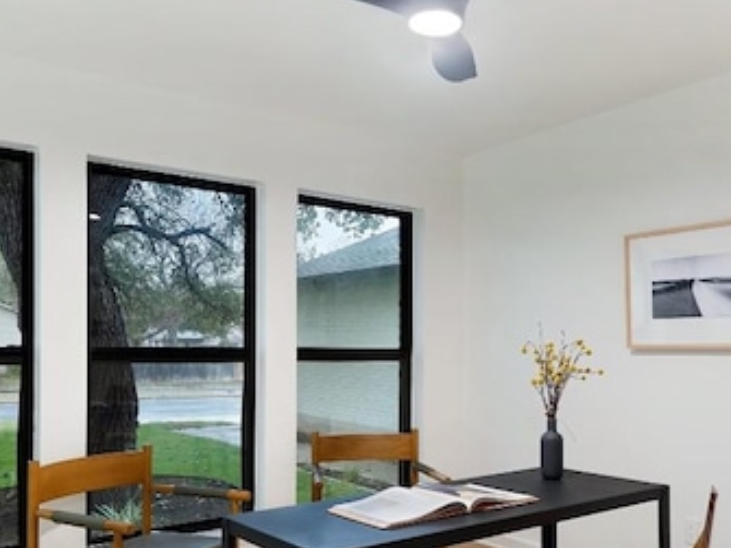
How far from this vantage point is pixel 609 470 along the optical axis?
3.61 m

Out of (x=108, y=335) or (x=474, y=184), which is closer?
(x=108, y=335)

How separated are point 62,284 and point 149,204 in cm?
64

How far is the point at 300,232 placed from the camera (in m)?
4.14

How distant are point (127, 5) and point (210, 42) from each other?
38 centimetres

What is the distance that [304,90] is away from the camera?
142 inches

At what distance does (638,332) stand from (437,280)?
4.56 feet

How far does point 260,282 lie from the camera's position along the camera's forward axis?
3.86 metres

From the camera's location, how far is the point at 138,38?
304 cm

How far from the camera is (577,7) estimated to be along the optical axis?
2706 mm

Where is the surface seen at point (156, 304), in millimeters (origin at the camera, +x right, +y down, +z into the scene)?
(-1035, 162, 3650)

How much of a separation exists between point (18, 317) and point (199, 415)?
967 mm

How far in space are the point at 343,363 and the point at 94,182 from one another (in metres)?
1.65

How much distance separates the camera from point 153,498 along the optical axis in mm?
3530

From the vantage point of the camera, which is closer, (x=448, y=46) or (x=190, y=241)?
(x=448, y=46)

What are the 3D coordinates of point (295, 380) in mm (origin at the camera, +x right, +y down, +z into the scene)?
(-373, 589, 3900)

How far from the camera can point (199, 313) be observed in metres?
3.77

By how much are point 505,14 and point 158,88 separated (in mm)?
1715

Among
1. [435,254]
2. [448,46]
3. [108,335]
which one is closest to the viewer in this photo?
[448,46]

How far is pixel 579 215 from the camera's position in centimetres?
391

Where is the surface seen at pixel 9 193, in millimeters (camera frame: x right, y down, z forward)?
(-1568, -345, 3337)

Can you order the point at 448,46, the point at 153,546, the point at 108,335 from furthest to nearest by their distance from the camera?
1. the point at 108,335
2. the point at 153,546
3. the point at 448,46
